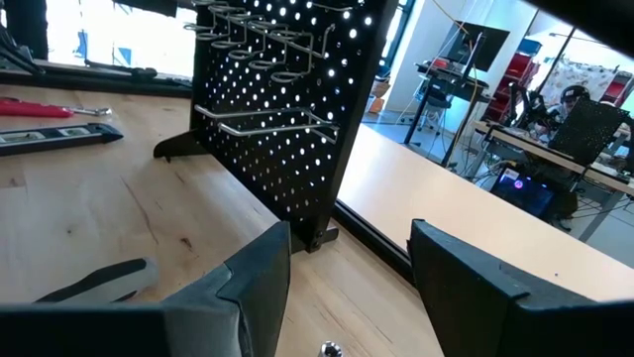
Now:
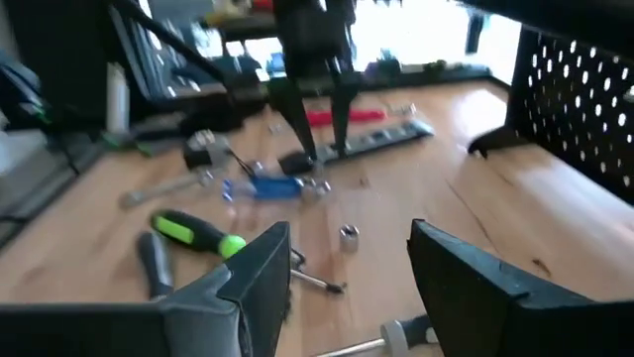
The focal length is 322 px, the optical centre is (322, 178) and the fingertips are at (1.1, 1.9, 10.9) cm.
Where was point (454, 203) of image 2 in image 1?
[125, 199]
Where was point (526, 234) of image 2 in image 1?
[185, 221]
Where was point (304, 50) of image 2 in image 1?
out of view
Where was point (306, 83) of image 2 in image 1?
out of view
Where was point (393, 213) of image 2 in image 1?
[51, 211]
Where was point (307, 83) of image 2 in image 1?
out of view
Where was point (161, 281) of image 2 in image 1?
out of view
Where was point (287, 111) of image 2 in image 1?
out of view
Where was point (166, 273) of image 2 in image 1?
out of view
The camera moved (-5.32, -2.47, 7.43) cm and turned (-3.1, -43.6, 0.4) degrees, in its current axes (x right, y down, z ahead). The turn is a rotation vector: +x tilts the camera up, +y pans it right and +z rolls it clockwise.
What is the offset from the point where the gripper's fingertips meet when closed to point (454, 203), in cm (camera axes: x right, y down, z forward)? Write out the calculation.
In image 1: (125, 199)
Lens distortion: small
With the camera's turn undone = (125, 199) rotated by (3.1, 43.6, -0.4) degrees = (391, 180)
Disparity in x = 391 − 454 = -63 px
Pixels from centre = 391 − 322 = 69 px
Depth = (focal length × move right − pixels from centre × move ahead) ÷ disparity = (322 × (-5.32) − 69 × 7.43) ÷ (-63) = (-1713.04 − 512.67) ÷ (-63) = -2225.71 ÷ (-63) = 35.3 cm
Right of the camera = (x − centre x) × depth ÷ focal length = (454 − 322) × 35.3 ÷ 322 = 14.5 cm
Down from the camera = (y − centre y) × depth ÷ focal length = (203 − 178) × 35.3 ÷ 322 = 2.7 cm
Offset = (right, down, depth) − fingertips = (14.5, 2.7, 35.3) − (1.1, 1.9, 10.9) = (13.4, 0.8, 24.4) cm
Would closing now pinch that exact spot? no
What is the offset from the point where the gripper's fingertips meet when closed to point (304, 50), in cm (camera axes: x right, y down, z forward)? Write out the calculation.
In image 1: out of view, so can't triangulate
Depth ≈ 30.3 cm
Right of the camera ≈ -1.7 cm
Down from the camera ≈ -12.2 cm
Offset = (right, down, depth) − fingertips = (-1.7, -12.2, 30.3) − (1.1, 1.9, 10.9) = (-2.8, -14.1, 19.4) cm
Would closing now pinch that exact spot? no
